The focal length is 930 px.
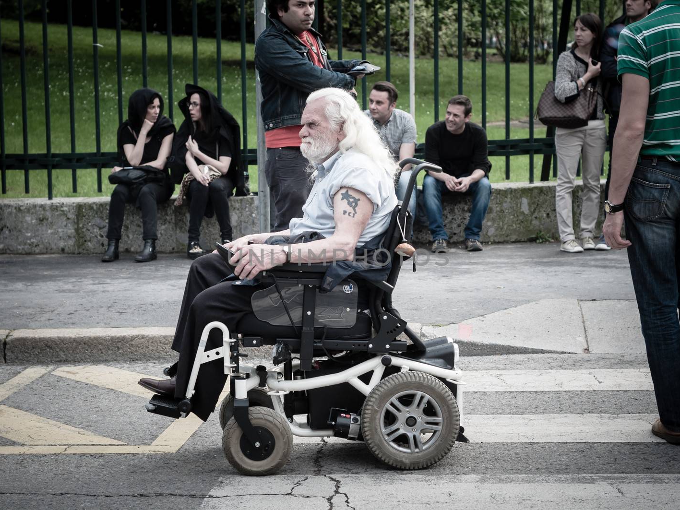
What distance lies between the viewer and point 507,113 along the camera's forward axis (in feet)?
30.4

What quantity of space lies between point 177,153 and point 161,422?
189 inches

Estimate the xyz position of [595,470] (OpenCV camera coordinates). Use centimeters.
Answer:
(106, 90, 389)

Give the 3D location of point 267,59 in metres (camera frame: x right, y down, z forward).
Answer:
(-0.47, -1.27, 6.06)

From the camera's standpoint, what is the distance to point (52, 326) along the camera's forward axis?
6.22 m

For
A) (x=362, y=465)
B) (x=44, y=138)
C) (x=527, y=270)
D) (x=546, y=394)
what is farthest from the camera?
(x=44, y=138)

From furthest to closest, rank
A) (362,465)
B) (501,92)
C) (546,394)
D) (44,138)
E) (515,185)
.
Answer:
(501,92) > (44,138) > (515,185) > (546,394) > (362,465)

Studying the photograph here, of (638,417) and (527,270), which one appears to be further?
(527,270)

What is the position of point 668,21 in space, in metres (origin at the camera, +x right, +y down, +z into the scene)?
(1.40, -1.00, 3.98)

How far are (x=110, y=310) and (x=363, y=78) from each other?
10.0 ft

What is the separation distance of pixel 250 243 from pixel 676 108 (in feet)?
6.45

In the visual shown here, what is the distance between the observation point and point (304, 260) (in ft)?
12.8

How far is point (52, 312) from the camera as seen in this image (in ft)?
21.8

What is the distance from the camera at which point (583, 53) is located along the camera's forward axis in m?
8.67

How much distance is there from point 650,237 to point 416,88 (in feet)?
56.0

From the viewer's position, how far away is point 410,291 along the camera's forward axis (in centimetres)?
728

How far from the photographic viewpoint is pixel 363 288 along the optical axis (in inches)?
158

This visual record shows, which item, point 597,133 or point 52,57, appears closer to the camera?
point 597,133

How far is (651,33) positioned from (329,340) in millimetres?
1895

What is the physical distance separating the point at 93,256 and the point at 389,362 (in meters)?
5.68

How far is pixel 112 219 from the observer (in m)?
8.73

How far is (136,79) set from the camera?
21341 millimetres

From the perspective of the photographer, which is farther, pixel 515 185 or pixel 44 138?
pixel 44 138
